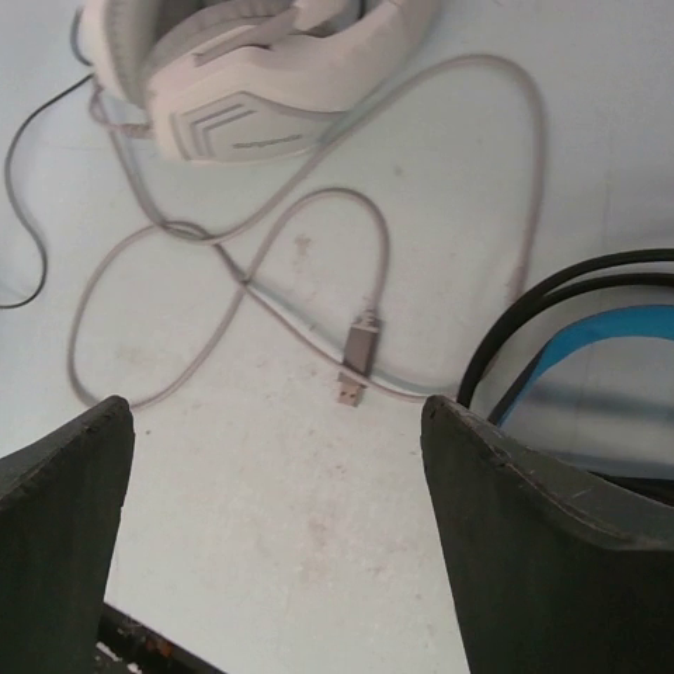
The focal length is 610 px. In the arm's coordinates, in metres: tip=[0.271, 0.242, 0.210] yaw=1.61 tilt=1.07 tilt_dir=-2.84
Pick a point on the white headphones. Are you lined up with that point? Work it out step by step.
White headphones: at (245, 84)
Spot straight below the gripper: (442, 412)
Offset right in the picture ≈ -0.072 m
Offset up in the picture ≈ 0.163 m
Picture right, in the arm's axes = (cos(yaw), sin(yaw)) = (cos(1.61), sin(1.61)) = (-0.039, 0.999)
Picture up, in the arm's axes = (-sin(yaw), cos(yaw)) = (-0.999, -0.039)
Move = offset right * picture right + offset up * picture up = -0.072 * (-0.039, 0.999) + 0.163 * (-0.999, -0.039) = (-0.160, -0.078) m
New position = tip + move = (0.271, 0.242) + (-0.160, -0.078) = (0.111, 0.164) m
Distance to move = sqrt((-0.160)^2 + (-0.078)^2) = 0.178 m
Lined up (within 0.02 m)? 0.178 >= 0.02, so no
